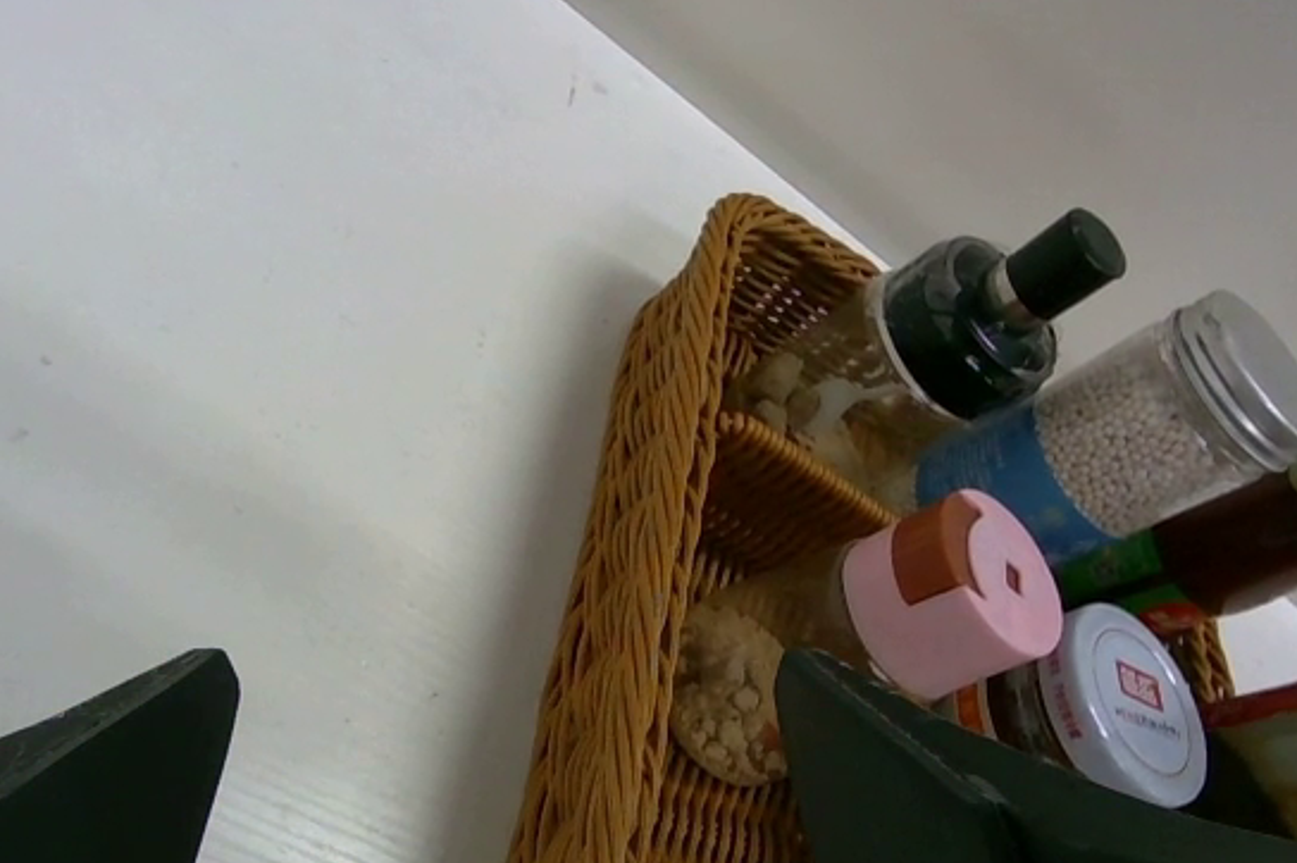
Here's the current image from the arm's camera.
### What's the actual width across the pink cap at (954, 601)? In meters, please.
I'd put it at 0.055 m.

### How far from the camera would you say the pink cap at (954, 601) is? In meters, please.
Approximately 0.222 m.

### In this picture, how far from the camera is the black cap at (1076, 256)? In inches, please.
Its depth is about 10.5 in.

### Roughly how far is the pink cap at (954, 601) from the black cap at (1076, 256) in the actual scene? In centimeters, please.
The distance is about 12.2 cm.

